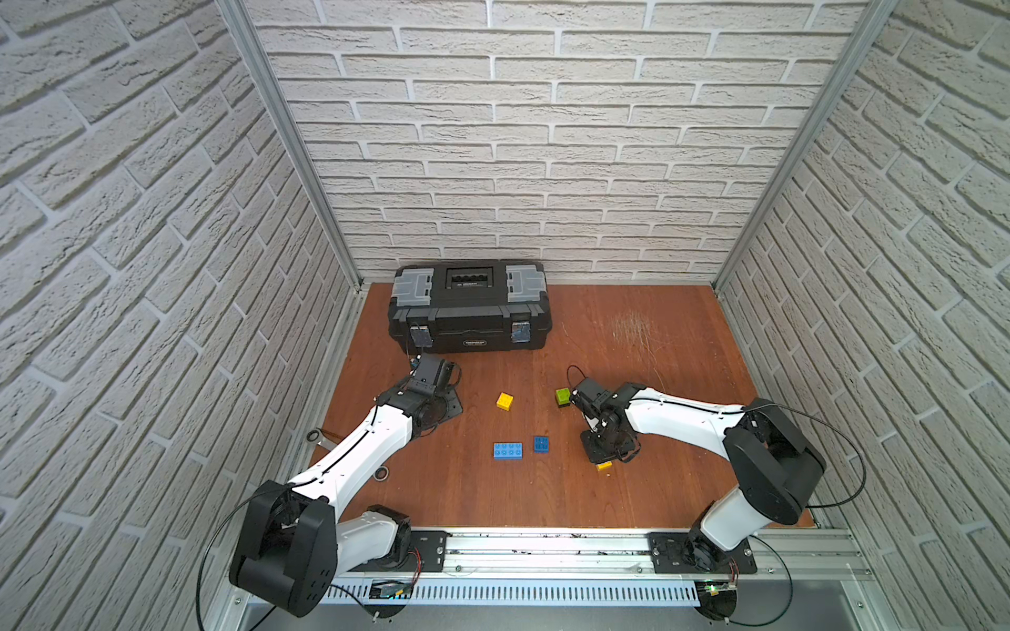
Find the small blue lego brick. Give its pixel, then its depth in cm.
(542, 444), 88.2 cm
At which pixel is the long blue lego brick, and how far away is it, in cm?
(503, 451), 87.2 cm
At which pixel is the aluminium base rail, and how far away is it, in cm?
(499, 555), 77.4 cm
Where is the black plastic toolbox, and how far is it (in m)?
(466, 307), 0.934 m
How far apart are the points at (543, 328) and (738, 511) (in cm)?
55.1
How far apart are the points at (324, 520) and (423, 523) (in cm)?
44.2
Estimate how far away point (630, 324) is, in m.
1.132
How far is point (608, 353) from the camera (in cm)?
106.2
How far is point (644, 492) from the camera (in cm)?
83.5
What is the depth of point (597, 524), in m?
0.796
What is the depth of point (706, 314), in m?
1.160
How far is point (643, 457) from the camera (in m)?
0.880
